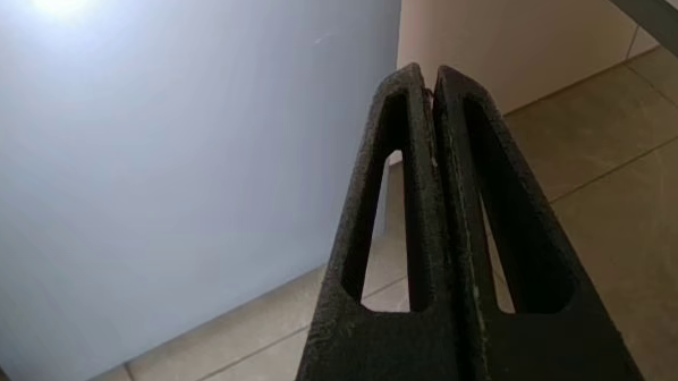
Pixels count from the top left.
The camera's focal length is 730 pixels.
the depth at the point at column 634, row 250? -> Close to 1323 mm.
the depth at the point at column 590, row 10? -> Close to 1297 mm.
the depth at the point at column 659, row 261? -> Close to 1305 mm.
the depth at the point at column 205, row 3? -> Close to 777 mm.
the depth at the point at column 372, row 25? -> Close to 928 mm.
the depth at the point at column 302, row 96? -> Close to 951 mm.
